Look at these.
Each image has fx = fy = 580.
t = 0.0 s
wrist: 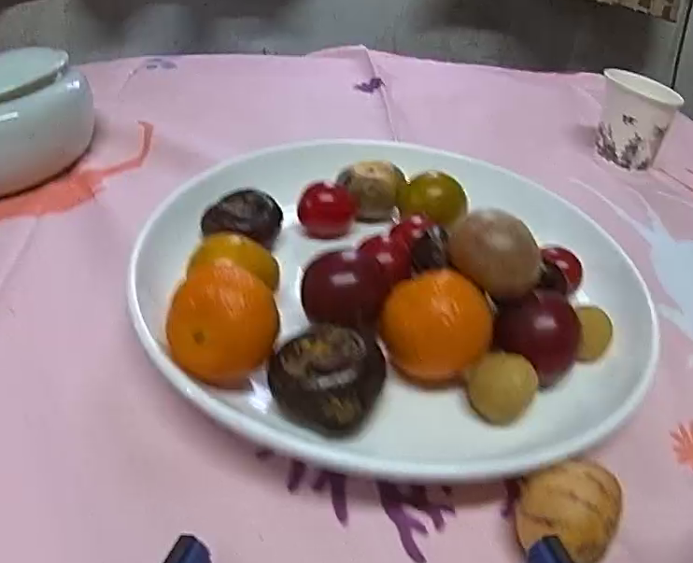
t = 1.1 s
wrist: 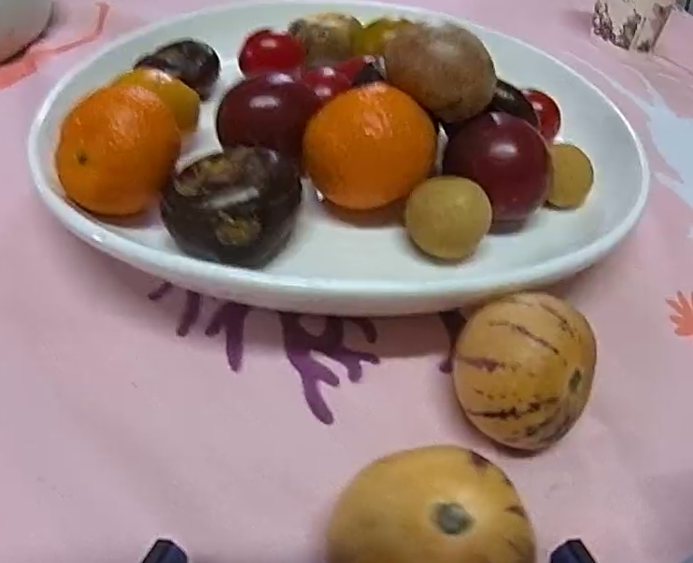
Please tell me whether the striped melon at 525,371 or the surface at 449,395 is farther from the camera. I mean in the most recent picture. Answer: the surface at 449,395
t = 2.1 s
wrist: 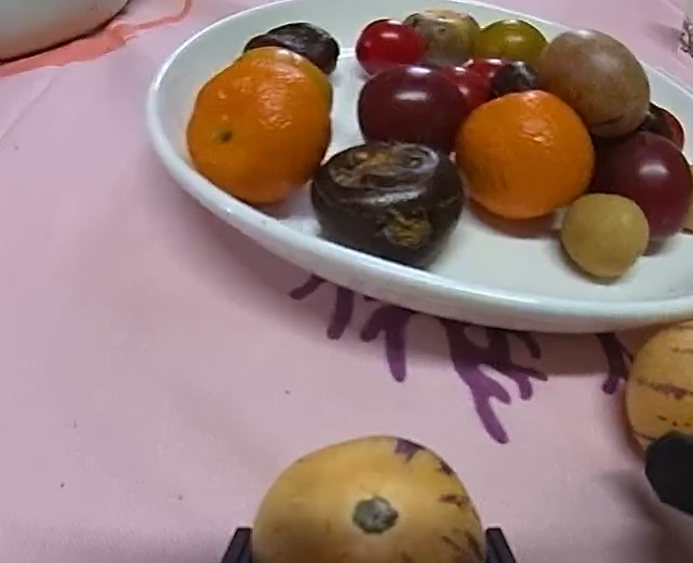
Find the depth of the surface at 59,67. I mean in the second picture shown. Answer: 31.0 cm
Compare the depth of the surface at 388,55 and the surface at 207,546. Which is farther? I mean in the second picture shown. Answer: the surface at 388,55
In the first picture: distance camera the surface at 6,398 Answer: 22.0 cm
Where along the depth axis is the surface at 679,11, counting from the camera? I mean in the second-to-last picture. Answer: 54.5 cm
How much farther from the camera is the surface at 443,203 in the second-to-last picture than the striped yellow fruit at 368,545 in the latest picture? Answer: 8.9 cm
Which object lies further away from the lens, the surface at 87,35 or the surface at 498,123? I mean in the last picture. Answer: the surface at 87,35
